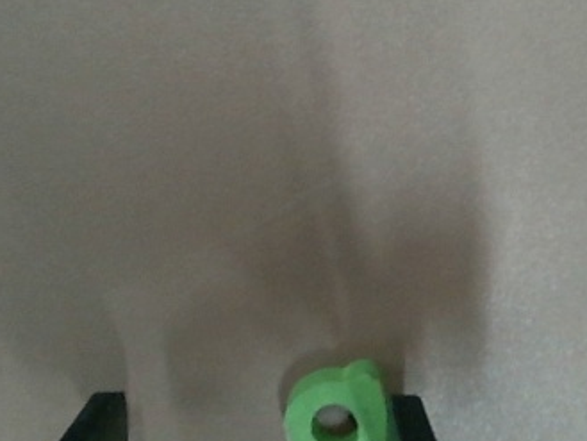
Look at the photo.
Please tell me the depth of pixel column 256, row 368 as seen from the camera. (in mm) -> 161 mm
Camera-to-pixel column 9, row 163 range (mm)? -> 154 mm
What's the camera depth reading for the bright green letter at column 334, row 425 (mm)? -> 162 mm
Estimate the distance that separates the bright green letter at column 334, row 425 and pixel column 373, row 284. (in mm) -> 35 mm
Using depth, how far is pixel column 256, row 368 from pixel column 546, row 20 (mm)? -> 99 mm
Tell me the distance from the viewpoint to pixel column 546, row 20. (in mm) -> 141 mm
